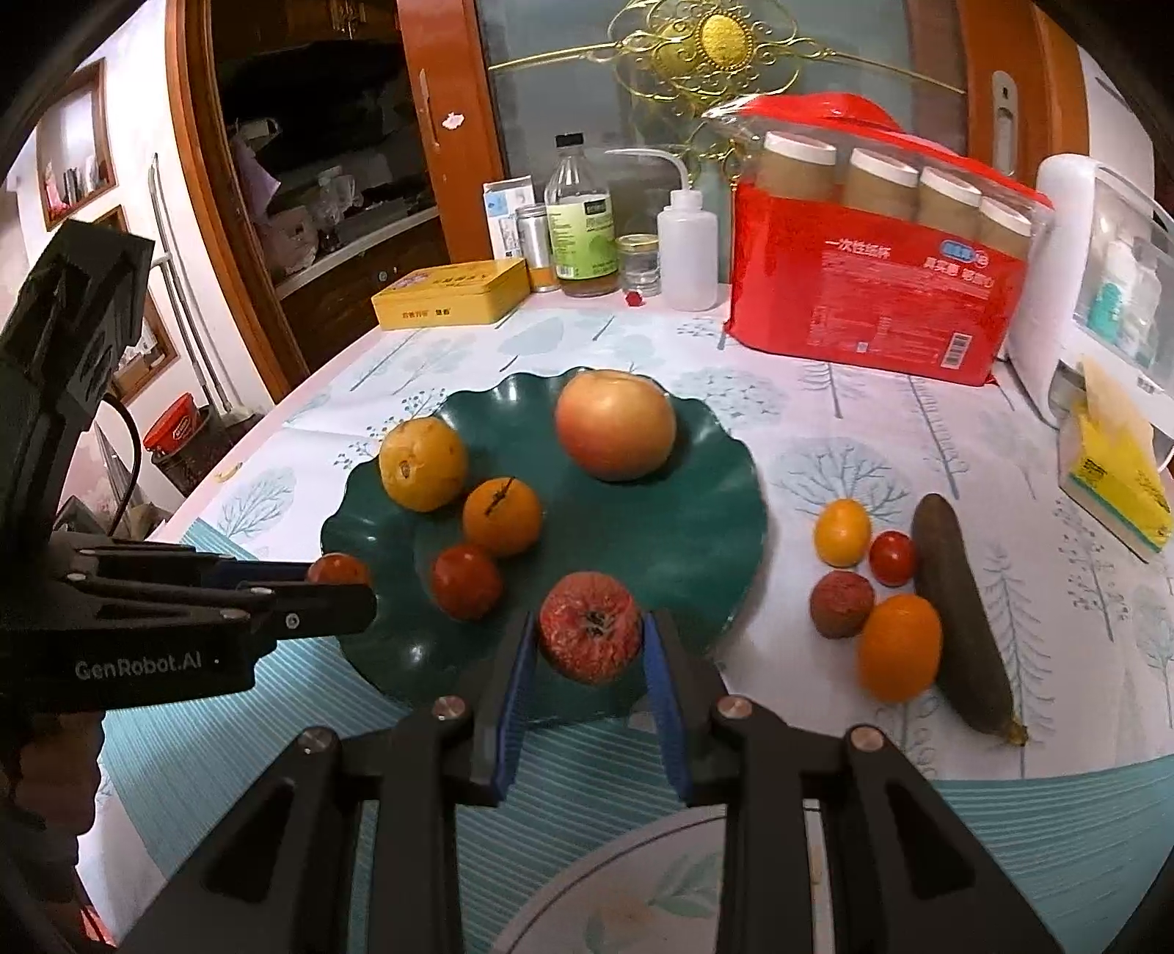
> quick one: does the dark cucumber move right or left to get to the pink apple?
[A] right
[B] left
[B]
> From the camera's point of view, does the yellow tin seen at 452,294 need to move closer or farther to get to the pink apple?
[A] closer
[B] farther
[A]
> For the pink apple, the stationary target, which direction must the small red tomato seen at 892,558 be moved horizontally in the image?
[A] left
[B] right
[A]
